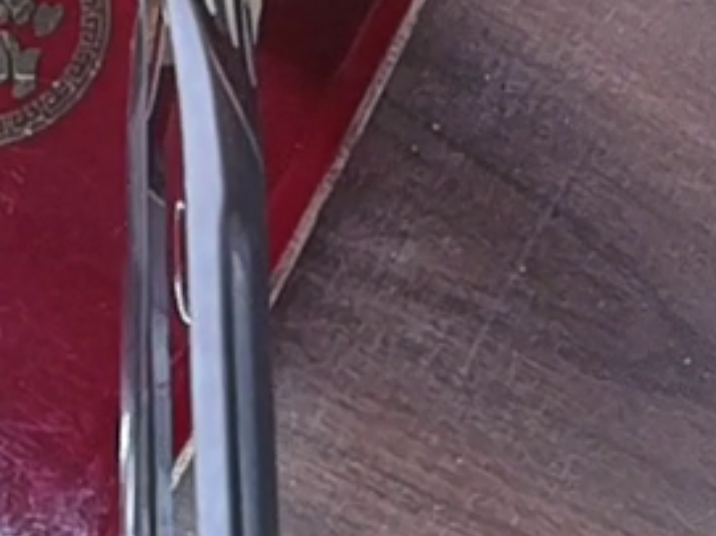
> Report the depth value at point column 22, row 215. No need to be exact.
about 18 cm
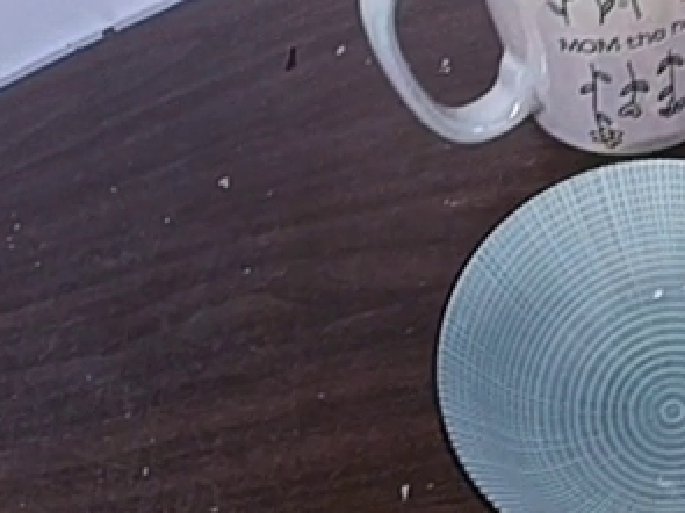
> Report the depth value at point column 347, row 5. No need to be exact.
about 39 cm
